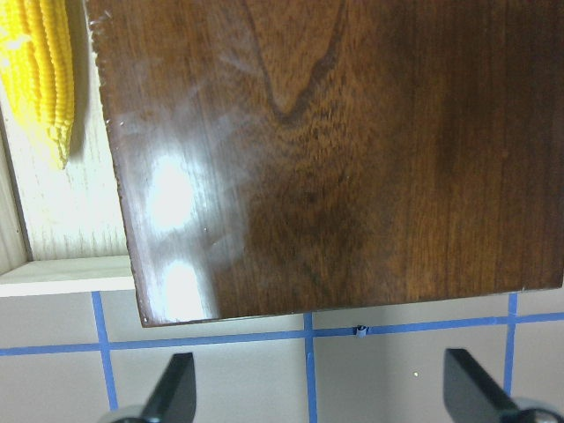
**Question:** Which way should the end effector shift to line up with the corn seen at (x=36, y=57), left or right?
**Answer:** left

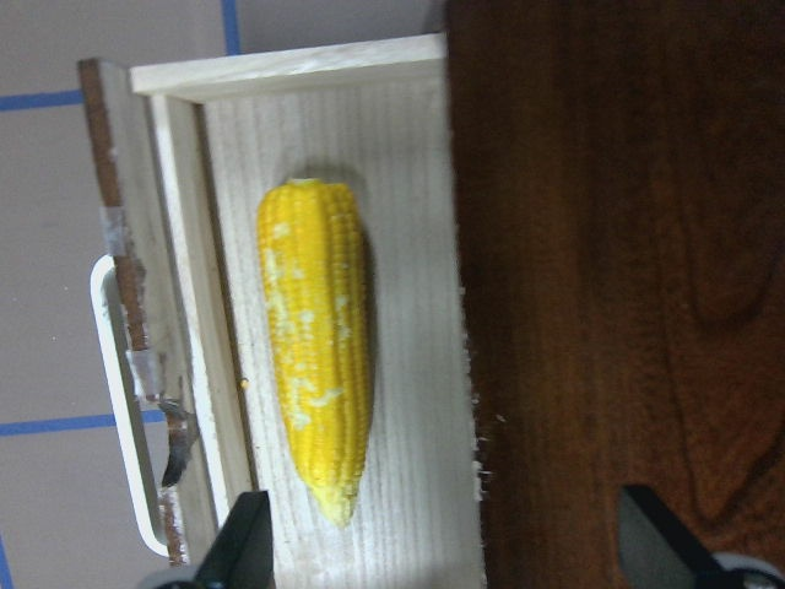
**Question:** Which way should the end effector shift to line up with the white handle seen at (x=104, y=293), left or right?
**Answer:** left

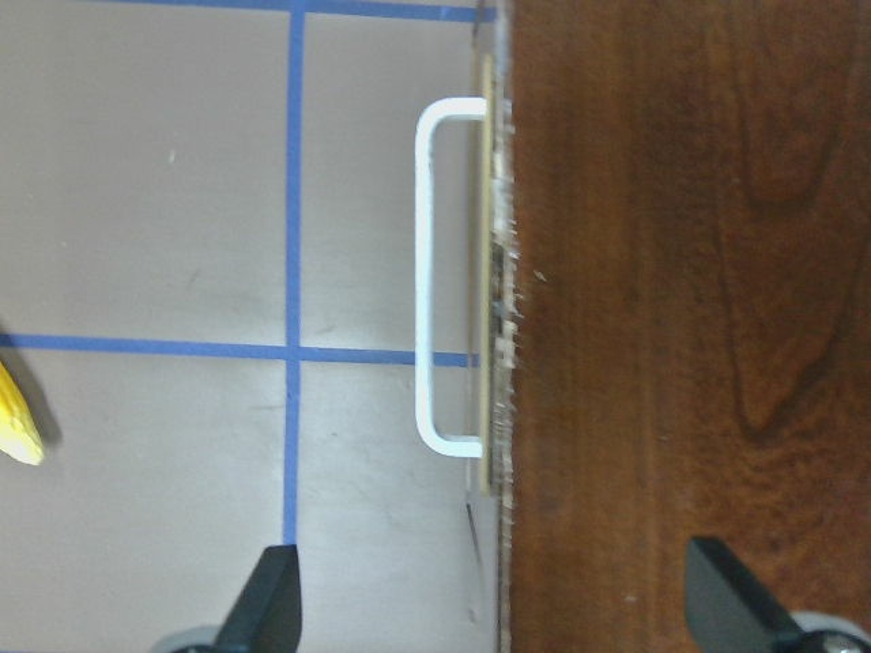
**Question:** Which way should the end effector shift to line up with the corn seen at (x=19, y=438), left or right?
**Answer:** left

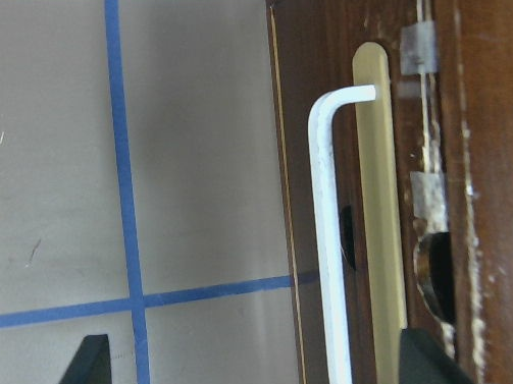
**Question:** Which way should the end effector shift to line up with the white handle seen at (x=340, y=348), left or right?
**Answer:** right

